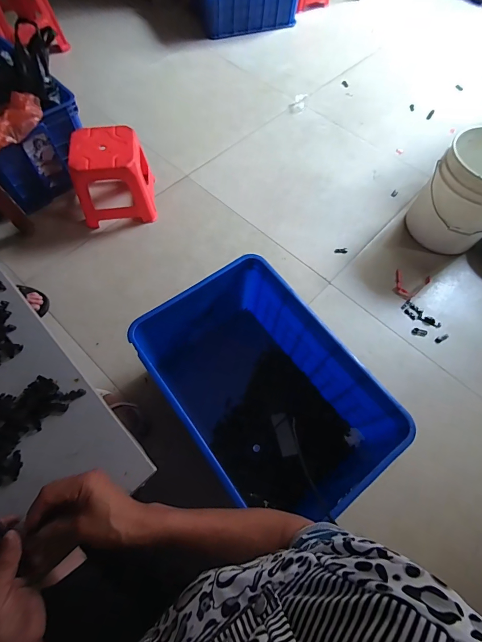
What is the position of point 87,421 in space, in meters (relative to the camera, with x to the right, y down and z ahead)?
(-0.216, 0.142, 0.456)

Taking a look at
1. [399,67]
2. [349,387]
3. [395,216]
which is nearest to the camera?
[349,387]

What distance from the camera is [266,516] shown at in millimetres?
388

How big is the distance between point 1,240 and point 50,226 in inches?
7.35

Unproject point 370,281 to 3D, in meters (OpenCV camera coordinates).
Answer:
(0.509, -0.155, 1.267)

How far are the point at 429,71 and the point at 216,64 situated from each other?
4.450ft

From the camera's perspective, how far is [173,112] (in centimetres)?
168.0

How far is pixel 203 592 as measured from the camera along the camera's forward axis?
0.908ft

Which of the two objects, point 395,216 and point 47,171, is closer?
point 47,171

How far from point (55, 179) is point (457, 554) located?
6.238 feet

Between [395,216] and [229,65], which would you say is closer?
[395,216]

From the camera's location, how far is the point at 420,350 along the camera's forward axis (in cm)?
116.8

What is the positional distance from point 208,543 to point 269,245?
1.12 m

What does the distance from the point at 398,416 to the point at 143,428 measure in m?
0.65

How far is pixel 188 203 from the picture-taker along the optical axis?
4.724 feet

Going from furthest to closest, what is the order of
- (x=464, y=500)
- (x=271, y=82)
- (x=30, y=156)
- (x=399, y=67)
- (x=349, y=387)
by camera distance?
(x=399, y=67)
(x=271, y=82)
(x=30, y=156)
(x=464, y=500)
(x=349, y=387)

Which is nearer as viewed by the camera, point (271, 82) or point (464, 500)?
point (464, 500)

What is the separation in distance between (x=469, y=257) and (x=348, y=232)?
1.746 feet

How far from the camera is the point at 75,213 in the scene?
1.34m

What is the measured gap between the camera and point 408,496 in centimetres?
95.7

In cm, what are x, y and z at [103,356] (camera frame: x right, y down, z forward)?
(-47.4, 12.3, 111.8)

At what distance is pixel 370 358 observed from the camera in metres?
1.17

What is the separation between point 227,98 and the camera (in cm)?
176.0
